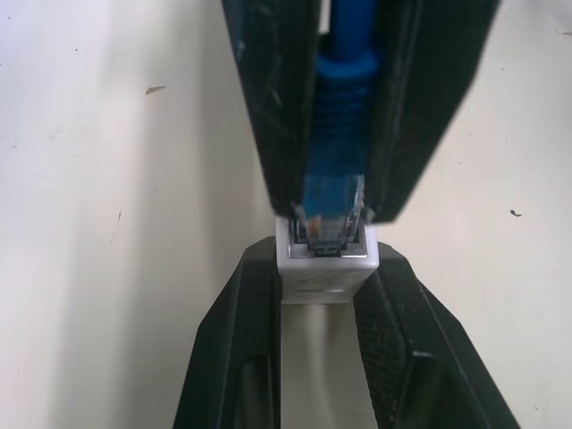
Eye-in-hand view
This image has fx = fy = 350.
Is the separation between the point at x=165, y=101 and the camera under 20 centimetres? Yes.
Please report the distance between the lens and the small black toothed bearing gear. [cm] I can't answer that: there isn't a small black toothed bearing gear in the photo.
Looking at this photo, what's the depth of the point at x=365, y=349 (cm)? The distance from the camera to the point at x=365, y=349 comes out to 8 centimetres.
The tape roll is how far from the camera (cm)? I can't spot any tape roll.
From the camera, how far is the white coupler (cm)? The distance between the lens and the white coupler is 7 centimetres.
